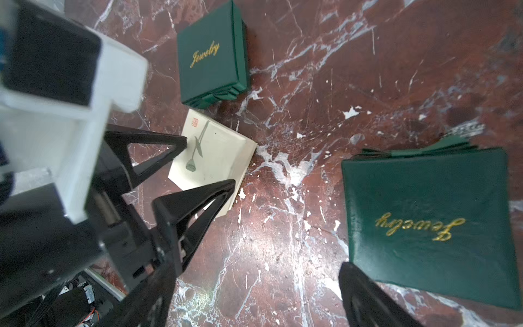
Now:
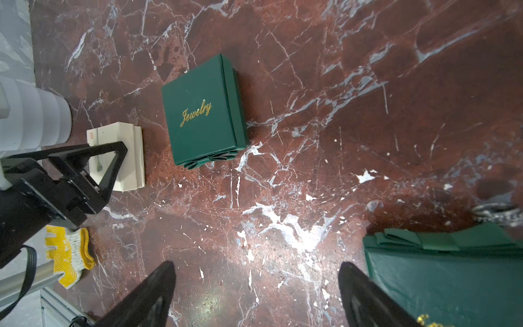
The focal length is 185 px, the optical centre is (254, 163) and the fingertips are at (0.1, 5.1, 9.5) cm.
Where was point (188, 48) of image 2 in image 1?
[204, 7]
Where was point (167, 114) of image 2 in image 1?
[180, 57]
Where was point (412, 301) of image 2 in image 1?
[378, 203]
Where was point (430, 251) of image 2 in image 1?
[397, 157]
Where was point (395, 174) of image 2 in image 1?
[377, 108]
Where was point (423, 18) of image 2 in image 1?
out of view
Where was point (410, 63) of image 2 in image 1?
[397, 8]
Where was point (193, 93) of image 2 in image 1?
[204, 36]
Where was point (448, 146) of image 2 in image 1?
[424, 80]
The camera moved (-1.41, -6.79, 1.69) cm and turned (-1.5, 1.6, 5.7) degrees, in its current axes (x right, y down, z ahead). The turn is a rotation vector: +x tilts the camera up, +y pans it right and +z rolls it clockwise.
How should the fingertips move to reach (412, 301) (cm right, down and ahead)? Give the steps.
Match in image 1: (378, 203)
Lens distortion: small
Without the rotation = (378, 203) rotated by (1.5, -1.6, -5.7) degrees = (373, 185)
Disparity in y = 185 - 301 = -116 px
Pixels from centre = 185 - 163 = 22 px
Depth = (focal length * move down - pixels from centre * move ahead) / disparity = (185 * (-6.79) - 22 * 1.69) / (-116) = (-1256.15 - 37.18) / (-116) = -1293.33 / (-116) = 11.1 cm
Right of the camera ~ 9.5 cm
Down from the camera ~ 7.7 cm
Offset = (right, down, depth) - fingertips = (9.5, 7.7, 11.1) - (0.1, 5.1, 9.5) = (9.4, 2.6, 1.6) cm
Is that point where the fingertips would close? no
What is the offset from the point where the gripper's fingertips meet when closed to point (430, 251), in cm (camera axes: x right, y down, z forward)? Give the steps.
Match in image 1: (397, 157)
Lens distortion: small
Without the rotation = (397, 157) rotated by (1.5, -1.6, -5.7) degrees = (388, 139)
Disparity in y = 139 - 251 = -112 px
Pixels from centre = 139 - 163 = -24 px
Depth = (focal length * move down - pixels from centre * move ahead) / disparity = (185 * (-6.79) - (-24) * 1.69) / (-112) = (-1256.15 - (-40.56)) / (-112) = -1215.59 / (-112) = 10.9 cm
Right of the camera ~ 10.4 cm
Down from the camera ~ 4.9 cm
Offset = (right, down, depth) - fingertips = (10.4, 4.9, 10.9) - (0.1, 5.1, 9.5) = (10.3, -0.2, 1.4) cm
Is that point where the fingertips would close? no
